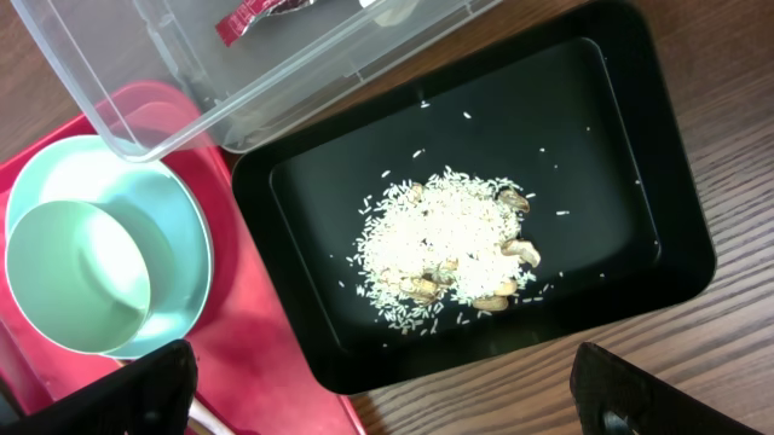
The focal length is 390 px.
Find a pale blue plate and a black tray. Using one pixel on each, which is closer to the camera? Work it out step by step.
Pale blue plate: at (76, 170), depth ≈ 31.5 cm
Black tray: at (560, 91), depth ≈ 26.0 cm
Compare the depths: 26.0 < 31.5
Closer to the camera: black tray
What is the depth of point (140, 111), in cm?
22.7
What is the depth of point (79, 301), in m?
0.323
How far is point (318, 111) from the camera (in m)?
0.283
